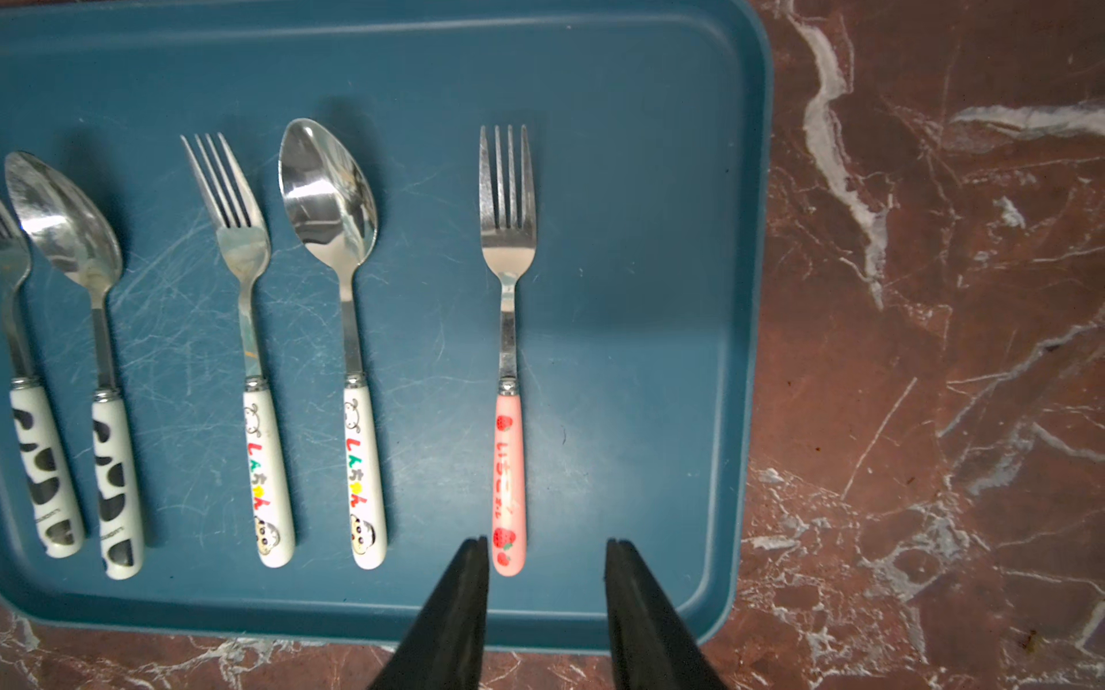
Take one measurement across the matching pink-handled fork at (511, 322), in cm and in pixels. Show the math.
Actual span ≈ 16.4 cm
Edges: (506, 176), (520, 570)
Apparent span = √((520 − 506)² + (570 − 176)²) = 394 px
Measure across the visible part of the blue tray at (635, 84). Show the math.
Actual span ≈ 29.0 cm
Edges: (114, 325), (755, 325)
Apparent span = 755 − 114 = 641 px
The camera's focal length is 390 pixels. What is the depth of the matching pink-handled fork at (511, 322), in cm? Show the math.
Distance = focal length × actual span / apparent span = 390 × 16.4 / 394 = 16.2 cm
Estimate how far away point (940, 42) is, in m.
0.153
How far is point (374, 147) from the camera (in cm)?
16.5
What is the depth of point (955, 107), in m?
0.156
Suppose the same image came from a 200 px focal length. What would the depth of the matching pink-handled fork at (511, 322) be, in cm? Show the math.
Distance = focal length × actual span / apparent span = 200 × 16.4 / 394 = 8.3 cm
